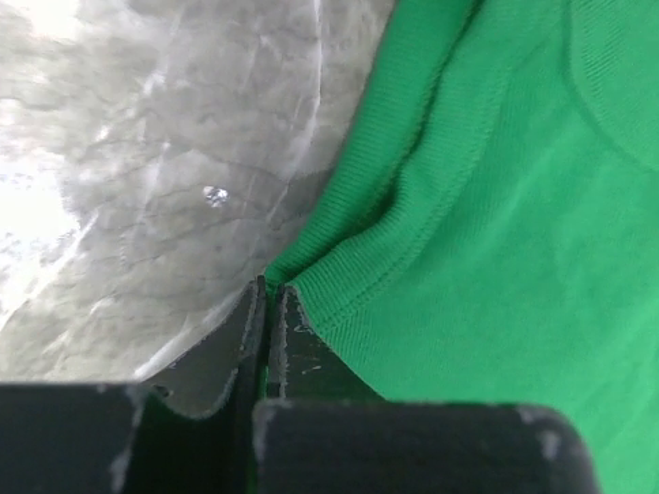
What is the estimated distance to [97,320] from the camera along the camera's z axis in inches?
6.30

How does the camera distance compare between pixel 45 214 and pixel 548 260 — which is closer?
pixel 45 214

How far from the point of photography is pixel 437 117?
16.3cm

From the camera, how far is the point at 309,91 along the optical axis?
152 millimetres

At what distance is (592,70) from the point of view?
174 millimetres

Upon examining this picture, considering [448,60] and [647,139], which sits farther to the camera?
[647,139]

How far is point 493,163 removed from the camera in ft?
0.576

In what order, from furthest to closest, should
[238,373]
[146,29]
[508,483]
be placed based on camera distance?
1. [146,29]
2. [238,373]
3. [508,483]

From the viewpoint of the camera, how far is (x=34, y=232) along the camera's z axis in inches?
5.65

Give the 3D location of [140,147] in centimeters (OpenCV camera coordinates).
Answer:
(-5.2, -2.7, 14.3)

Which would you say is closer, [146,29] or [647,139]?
[146,29]

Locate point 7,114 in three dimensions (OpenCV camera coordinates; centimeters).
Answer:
(-8.2, -3.4, 13.0)

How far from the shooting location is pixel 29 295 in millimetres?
150

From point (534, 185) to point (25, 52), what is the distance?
158 mm

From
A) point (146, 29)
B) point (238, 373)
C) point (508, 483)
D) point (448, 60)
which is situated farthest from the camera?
point (448, 60)

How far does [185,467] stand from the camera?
0.049 metres

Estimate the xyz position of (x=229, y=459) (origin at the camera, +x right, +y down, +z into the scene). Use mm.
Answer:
(-11, 23, 57)

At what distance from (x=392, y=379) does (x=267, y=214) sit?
0.258 ft

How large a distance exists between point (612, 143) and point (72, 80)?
17.4cm

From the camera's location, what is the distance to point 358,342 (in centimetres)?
18.4

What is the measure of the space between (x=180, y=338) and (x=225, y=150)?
6.4 cm

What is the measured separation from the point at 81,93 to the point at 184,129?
28mm
